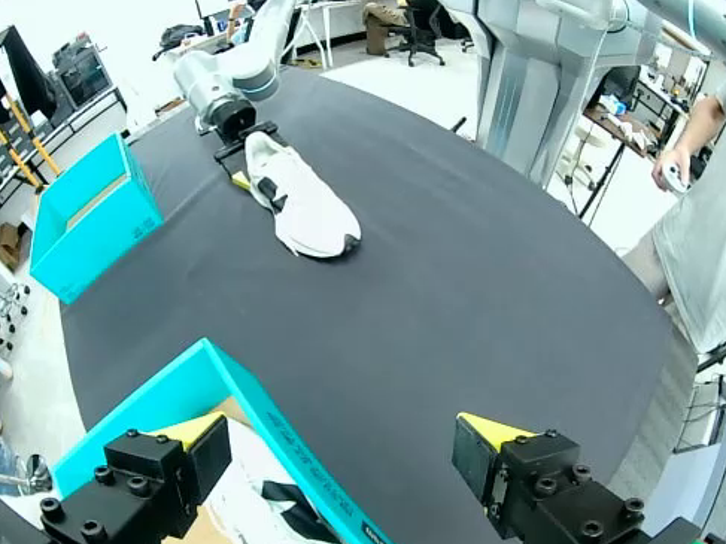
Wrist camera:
Prompt: The point at column 452, row 429 is how far from the camera, in millimeters? Return JSON.
Response: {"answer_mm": 349}

Prompt: distance camera the point at column 182, row 312
Measure in millimeters. Return JSON.
Response: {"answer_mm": 447}

Prompt: Tell me the distance from the viewpoint to the point at column 272, row 479. Measure in millimeters. Return JSON.
Response: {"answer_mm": 268}

Prompt: Compared with the point at column 239, row 365, is the point at column 470, row 458 closer to the camera? Return JSON.
Response: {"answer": true}

Prompt: Can you tell how far the point at column 100, row 340 is from the camera, in millimeters? Return JSON.
Response: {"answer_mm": 418}

Prompt: I want to know how far the point at column 436, row 435 is from the camera. Measure in millimeters. Return JSON.
Response: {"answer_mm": 345}

Prompt: How far from the point at column 272, row 479 is the point at column 470, row 458, in millimeters? Return JSON.
Response: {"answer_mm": 275}

